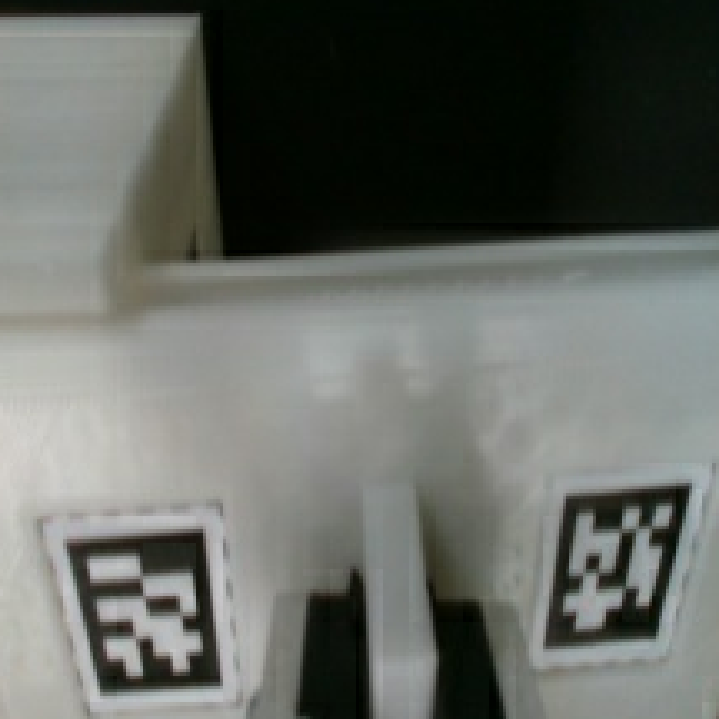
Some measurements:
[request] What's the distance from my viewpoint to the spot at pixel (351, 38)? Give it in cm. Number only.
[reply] 11.1
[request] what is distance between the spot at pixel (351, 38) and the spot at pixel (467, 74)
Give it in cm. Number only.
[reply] 2.6
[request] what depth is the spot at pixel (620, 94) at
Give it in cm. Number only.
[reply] 11.7
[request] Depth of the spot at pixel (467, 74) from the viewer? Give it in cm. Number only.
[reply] 11.4
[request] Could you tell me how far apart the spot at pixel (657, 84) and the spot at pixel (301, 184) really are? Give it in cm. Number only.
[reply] 8.0
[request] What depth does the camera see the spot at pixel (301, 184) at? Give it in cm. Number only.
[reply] 12.1
